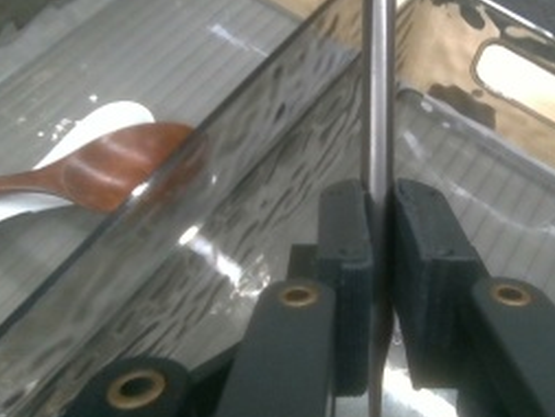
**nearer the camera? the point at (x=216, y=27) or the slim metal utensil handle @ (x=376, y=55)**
slim metal utensil handle @ (x=376, y=55)

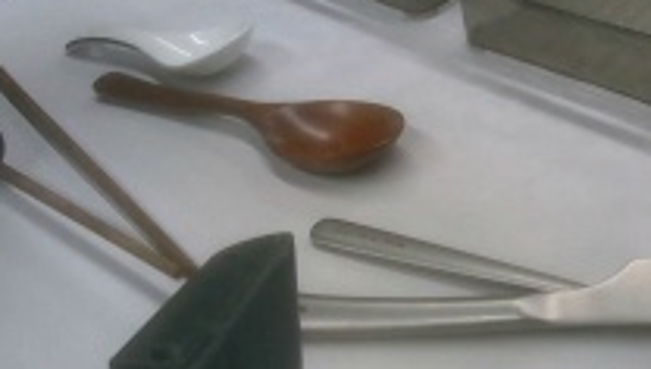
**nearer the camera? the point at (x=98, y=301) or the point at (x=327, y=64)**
point at (x=98, y=301)

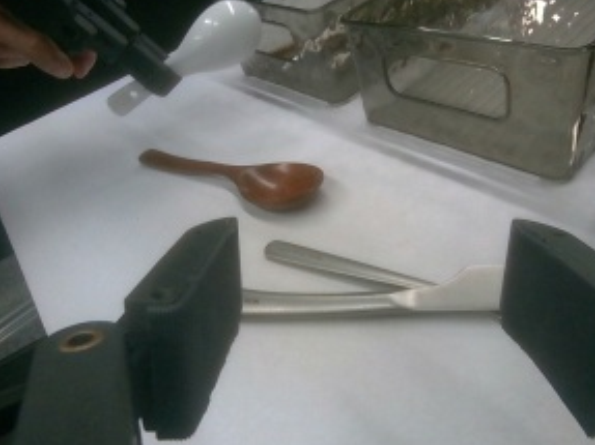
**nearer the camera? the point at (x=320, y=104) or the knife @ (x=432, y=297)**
knife @ (x=432, y=297)

